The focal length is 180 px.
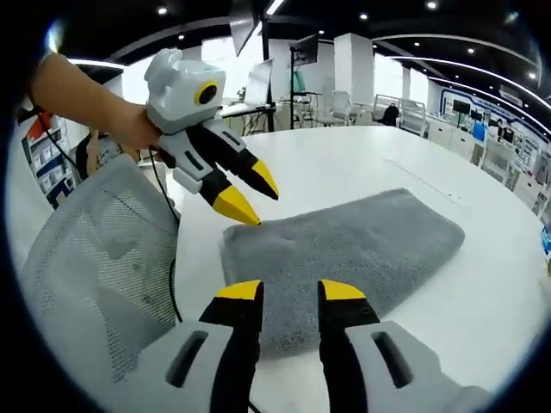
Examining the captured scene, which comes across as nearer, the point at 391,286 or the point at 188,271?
the point at 391,286

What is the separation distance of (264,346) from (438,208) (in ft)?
1.315

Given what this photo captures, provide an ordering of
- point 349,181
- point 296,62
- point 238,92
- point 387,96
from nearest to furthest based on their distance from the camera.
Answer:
point 349,181 → point 296,62 → point 387,96 → point 238,92

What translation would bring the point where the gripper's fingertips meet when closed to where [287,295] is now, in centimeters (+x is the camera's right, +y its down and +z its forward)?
(-0.8, 5.0, 5.6)

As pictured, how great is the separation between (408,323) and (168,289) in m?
0.292

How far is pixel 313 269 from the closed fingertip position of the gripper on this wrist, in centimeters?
9.2

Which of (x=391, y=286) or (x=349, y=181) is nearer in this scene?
(x=391, y=286)

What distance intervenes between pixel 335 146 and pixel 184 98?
0.541m

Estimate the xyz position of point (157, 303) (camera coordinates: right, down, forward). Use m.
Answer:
(-0.153, 0.123, 0.153)

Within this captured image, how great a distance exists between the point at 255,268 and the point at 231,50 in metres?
5.097

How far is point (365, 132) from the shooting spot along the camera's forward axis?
0.812m

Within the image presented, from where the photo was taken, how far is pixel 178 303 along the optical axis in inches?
6.60

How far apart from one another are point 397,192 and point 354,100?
4.379m

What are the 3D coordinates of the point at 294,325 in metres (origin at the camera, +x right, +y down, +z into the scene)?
(0.010, 0.127, 0.153)

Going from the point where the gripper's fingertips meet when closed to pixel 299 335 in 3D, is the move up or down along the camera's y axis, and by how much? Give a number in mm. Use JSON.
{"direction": "down", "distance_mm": 78}

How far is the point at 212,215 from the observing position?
30.8 centimetres

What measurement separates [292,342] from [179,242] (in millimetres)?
223

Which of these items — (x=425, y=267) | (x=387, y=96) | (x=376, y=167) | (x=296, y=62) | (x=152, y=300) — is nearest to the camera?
(x=152, y=300)

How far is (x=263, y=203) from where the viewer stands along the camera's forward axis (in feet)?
1.091

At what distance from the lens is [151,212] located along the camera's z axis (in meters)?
0.244

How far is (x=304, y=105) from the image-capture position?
2199 millimetres

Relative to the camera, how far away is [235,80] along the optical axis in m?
3.553

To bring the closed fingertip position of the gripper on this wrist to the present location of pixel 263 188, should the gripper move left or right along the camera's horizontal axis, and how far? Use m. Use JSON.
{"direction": "left", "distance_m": 0.038}

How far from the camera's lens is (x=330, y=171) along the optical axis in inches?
16.95

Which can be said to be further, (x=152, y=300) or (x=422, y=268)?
(x=422, y=268)

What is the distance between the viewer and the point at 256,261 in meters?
0.226

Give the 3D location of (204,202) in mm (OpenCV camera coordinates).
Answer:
(-164, 4, 345)
